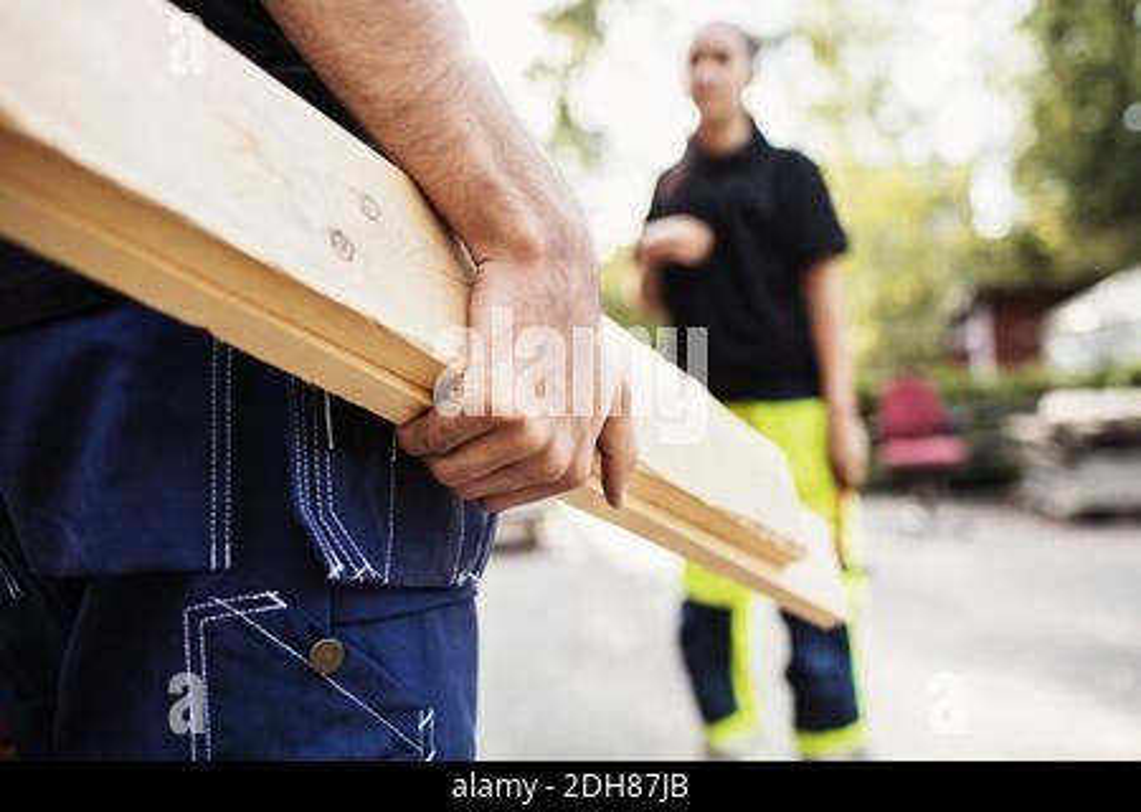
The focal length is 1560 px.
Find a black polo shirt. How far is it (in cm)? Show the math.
Pixel: (751, 265)
Edges: (754, 125), (759, 399)
Size in pixels = √((759 - 754)² + (399 - 125)²) = 274 px
Actual size ≈ 62.0 cm
Depth = focal length × actual size / size in pixels = 1560 × 62.0 / 274 = 353.0 cm
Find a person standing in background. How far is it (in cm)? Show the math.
Pixel: (769, 374)
Edges: (728, 24), (805, 754)
Size in pixels = √((805 - 728)² + (754 - 24)²) = 734 px
Actual size ≈ 165.1 cm
Depth = focal length × actual size / size in pixels = 1560 × 165.1 / 734 = 350.9 cm
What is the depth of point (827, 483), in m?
3.445
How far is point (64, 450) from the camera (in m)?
1.914
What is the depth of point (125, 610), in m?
1.901
